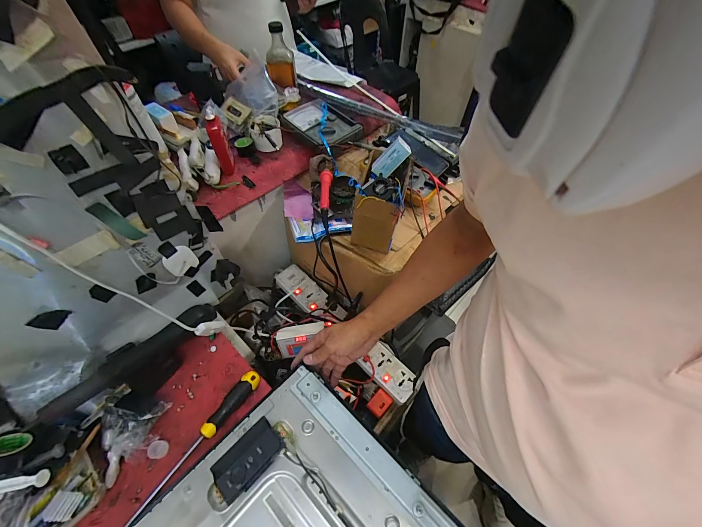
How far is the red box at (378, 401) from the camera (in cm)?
59.9
